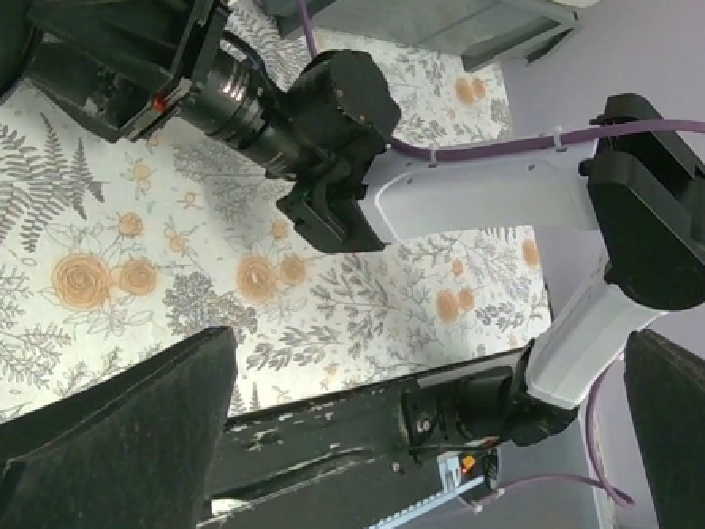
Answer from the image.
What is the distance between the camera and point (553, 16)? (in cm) Roughly 76.1 centimetres
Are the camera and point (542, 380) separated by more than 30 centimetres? Yes
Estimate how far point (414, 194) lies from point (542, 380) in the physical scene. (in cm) Roughly 23.1 centimetres
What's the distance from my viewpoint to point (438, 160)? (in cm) Roughly 48.5 centimetres
